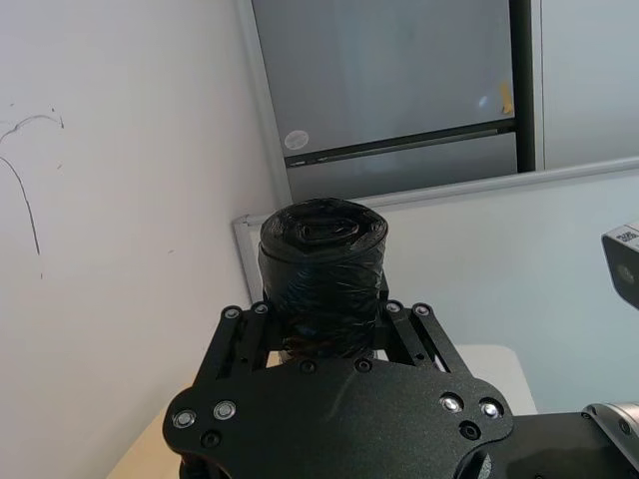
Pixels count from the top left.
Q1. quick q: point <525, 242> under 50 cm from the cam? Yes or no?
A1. No.

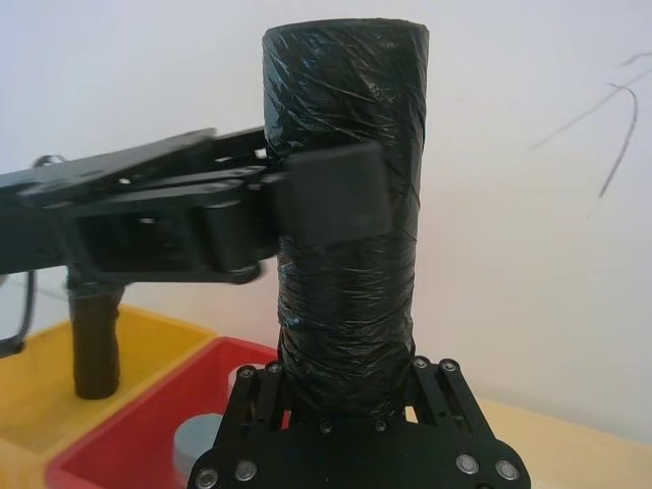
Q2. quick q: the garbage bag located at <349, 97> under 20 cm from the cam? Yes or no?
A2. Yes.

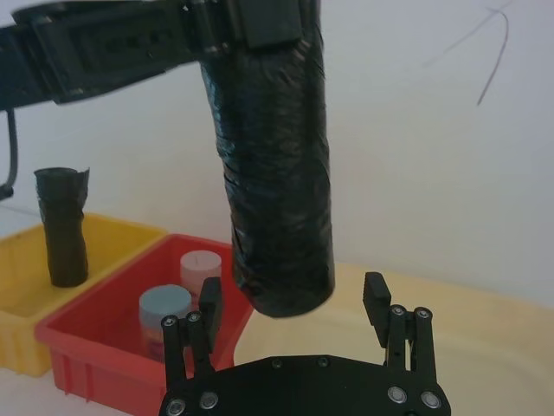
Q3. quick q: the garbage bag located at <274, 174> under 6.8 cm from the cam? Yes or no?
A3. No.

